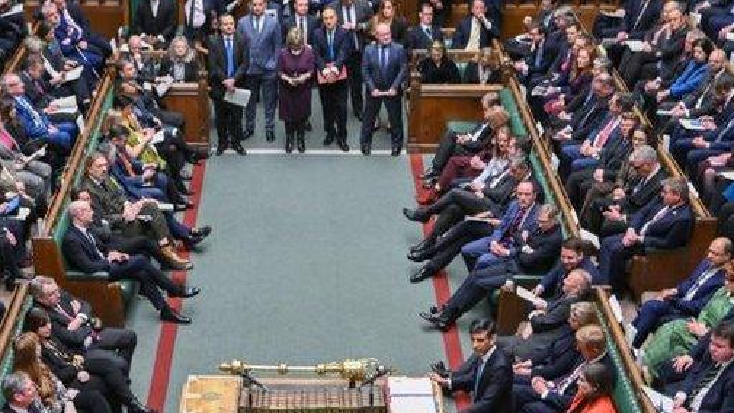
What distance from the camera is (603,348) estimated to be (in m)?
6.81

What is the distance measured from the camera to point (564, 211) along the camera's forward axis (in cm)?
874

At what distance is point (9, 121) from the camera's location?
32.7 feet

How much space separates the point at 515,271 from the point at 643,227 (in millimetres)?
1026

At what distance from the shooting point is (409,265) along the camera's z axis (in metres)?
9.86

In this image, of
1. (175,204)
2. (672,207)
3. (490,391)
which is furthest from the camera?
(175,204)

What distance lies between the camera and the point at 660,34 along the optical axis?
1196cm

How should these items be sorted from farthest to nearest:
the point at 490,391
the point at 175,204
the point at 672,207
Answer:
the point at 175,204 > the point at 672,207 > the point at 490,391

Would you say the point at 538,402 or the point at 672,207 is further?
the point at 672,207

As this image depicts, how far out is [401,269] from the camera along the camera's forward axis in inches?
385

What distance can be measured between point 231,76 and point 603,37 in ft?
14.3

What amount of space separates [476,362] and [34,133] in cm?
475

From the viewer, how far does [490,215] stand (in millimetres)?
9567

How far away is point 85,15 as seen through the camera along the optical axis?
1325cm

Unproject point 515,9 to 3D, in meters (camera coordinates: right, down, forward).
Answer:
(1.81, -2.41, 14.47)

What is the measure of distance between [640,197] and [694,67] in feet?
8.55

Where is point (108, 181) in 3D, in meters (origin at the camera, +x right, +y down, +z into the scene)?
(-2.06, -0.20, 9.25)

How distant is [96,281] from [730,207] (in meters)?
4.77

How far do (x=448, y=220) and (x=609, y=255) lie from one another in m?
1.48

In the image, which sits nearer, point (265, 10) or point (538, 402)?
point (538, 402)

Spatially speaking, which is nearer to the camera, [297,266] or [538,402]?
[538,402]

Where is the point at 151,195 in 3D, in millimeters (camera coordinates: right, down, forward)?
(-1814, -92, 9838)

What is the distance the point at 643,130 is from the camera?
9.86 metres
